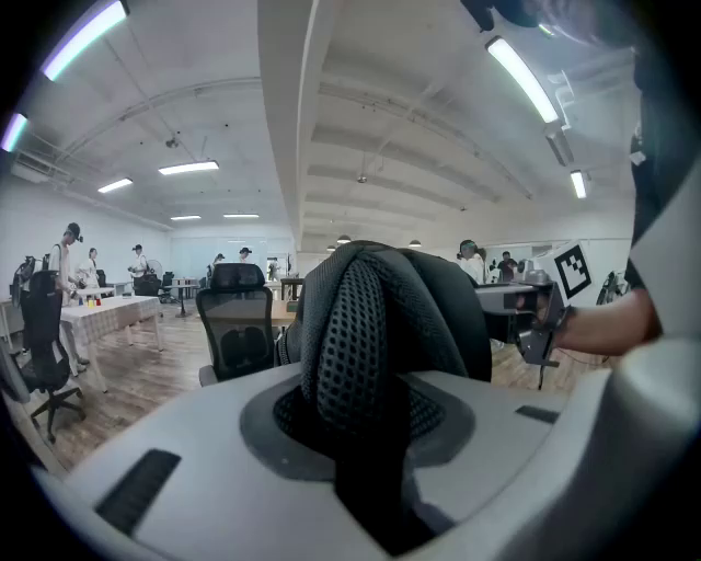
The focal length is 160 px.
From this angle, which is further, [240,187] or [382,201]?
[382,201]

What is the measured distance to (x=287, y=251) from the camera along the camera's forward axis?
21.045 ft

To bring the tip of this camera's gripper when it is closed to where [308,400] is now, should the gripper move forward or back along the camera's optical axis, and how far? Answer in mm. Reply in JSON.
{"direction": "back", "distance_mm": 34}

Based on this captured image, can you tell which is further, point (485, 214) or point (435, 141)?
point (485, 214)

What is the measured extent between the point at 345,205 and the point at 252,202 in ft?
11.321

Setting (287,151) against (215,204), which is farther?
(215,204)

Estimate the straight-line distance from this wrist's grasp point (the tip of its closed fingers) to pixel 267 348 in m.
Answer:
1.281

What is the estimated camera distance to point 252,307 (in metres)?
1.069

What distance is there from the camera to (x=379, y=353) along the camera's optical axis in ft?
0.277

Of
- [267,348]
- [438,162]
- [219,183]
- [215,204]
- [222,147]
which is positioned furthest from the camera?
[215,204]

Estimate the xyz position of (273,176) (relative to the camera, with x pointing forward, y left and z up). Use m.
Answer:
(3.939, 2.219, 2.872)

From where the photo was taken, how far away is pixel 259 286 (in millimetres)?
1057

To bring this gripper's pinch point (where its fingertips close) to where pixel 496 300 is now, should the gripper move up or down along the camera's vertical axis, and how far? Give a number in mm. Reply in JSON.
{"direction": "up", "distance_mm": 28}

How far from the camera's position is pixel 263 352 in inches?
42.74

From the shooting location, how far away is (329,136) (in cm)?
246.7

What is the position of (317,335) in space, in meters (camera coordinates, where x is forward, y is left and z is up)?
(0.087, 0.019, -0.031)

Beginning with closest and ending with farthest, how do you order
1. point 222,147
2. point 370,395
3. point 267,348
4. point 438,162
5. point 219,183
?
point 370,395 < point 267,348 < point 222,147 < point 438,162 < point 219,183

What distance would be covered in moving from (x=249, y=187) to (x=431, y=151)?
5169mm

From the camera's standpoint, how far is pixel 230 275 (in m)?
0.935

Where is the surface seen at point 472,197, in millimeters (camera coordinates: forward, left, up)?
(4673, -4171, 2845)

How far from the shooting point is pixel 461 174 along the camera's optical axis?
3.409 m

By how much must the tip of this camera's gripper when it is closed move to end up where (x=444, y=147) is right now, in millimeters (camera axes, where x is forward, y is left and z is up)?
(2449, -1838, 2724)

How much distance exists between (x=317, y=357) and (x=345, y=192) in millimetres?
5813

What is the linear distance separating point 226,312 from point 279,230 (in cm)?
604.3

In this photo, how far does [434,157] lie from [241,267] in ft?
13.563

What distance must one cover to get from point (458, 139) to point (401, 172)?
201.8cm

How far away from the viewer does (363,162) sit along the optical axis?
3.483 meters
